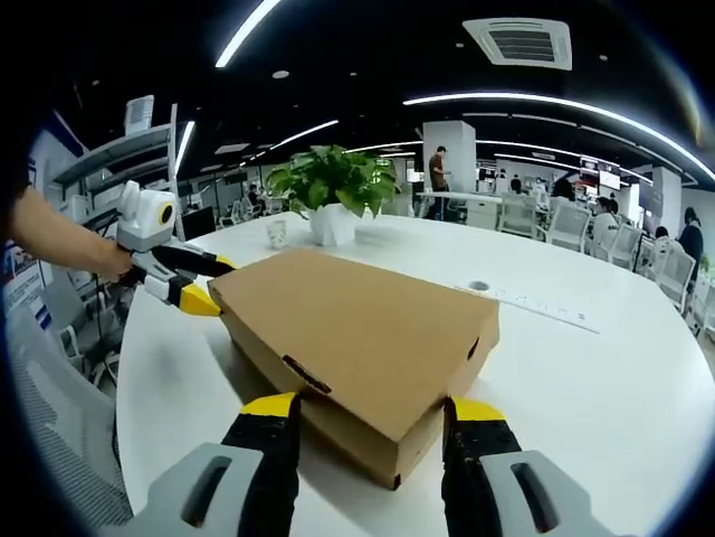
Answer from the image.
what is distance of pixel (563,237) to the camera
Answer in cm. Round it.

Estimated at 169 cm.

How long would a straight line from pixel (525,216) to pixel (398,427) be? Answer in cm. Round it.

approx 324 cm

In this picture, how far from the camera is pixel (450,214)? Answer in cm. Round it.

That's 386 cm.

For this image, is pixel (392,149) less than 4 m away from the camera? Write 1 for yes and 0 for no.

0

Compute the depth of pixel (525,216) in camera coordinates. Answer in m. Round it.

Looks like 2.45 m.

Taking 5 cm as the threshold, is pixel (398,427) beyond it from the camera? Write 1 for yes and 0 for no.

1

